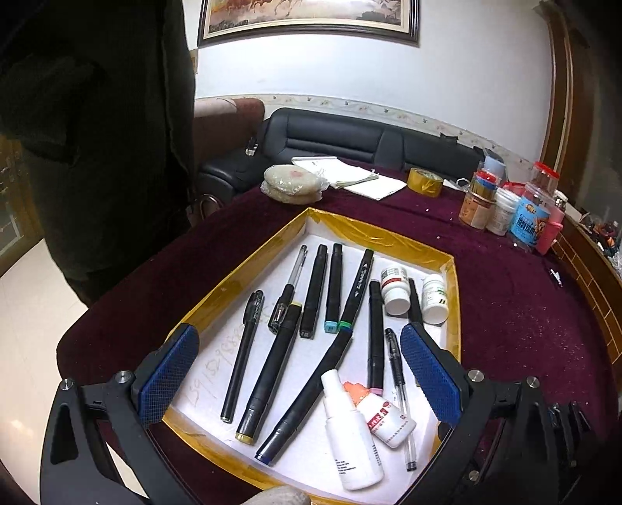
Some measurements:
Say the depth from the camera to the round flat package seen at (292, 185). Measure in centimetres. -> Close to 41.9 cm.
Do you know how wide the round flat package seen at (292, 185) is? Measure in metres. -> Somewhere near 0.121 m.
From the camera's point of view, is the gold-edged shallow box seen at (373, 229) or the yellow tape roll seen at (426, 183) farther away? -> My answer is the yellow tape roll.
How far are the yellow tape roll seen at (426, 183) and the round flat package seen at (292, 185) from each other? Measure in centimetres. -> Around 39.8 cm.
